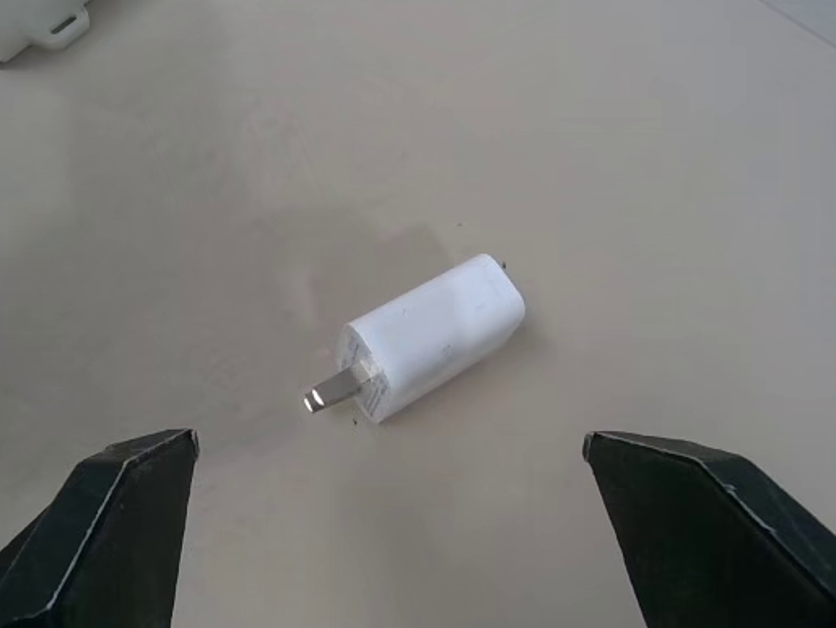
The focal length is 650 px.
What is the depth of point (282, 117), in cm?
23.3
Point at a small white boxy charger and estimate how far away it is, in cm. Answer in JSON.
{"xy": [417, 342], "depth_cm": 17.2}
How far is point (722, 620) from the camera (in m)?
0.07
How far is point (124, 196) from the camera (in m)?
0.21
